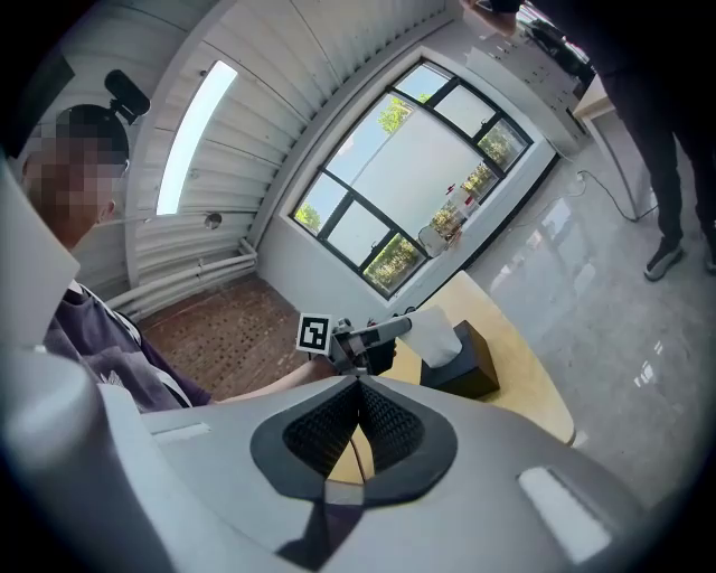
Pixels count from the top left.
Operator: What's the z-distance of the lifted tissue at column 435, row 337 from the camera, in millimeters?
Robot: about 256 mm
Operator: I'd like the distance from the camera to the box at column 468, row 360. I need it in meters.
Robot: about 0.213 m
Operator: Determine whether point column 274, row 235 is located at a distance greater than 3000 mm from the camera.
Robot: nope
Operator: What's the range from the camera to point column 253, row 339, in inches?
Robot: about 74.1 in
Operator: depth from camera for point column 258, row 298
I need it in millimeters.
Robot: about 2407 mm
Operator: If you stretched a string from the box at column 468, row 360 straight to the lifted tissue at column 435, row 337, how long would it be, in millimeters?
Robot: about 62 mm
